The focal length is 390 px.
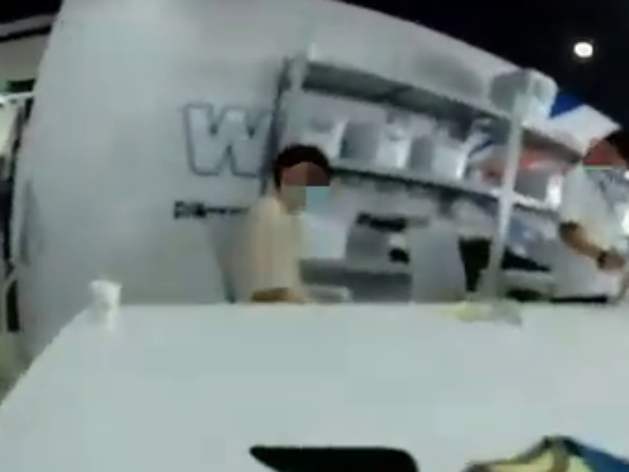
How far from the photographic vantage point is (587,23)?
93.93 inches

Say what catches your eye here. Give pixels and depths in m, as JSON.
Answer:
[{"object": "shelves", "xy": [406, 115], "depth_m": 2.919}, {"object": "worktop", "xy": [150, 428], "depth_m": 0.405}]

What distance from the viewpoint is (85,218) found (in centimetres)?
220.6

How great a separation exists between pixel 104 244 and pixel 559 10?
12.155ft

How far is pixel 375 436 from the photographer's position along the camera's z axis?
0.419 meters

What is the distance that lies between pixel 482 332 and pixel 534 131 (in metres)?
2.255

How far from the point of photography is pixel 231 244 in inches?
56.08

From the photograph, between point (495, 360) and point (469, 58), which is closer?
point (495, 360)

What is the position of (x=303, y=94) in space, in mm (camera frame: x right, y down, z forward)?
(-120, -994, 2662)

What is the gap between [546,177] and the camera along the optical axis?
2682 mm

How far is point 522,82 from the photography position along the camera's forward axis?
8.237 feet

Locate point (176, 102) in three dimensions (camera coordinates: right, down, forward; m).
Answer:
(-0.950, -0.904, 2.407)

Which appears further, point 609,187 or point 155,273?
point 155,273

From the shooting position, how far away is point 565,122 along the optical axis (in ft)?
11.076

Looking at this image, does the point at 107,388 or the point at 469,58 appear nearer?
the point at 107,388

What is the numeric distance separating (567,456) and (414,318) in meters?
0.633

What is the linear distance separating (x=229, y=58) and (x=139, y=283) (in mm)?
1573

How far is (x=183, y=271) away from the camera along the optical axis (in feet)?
8.354
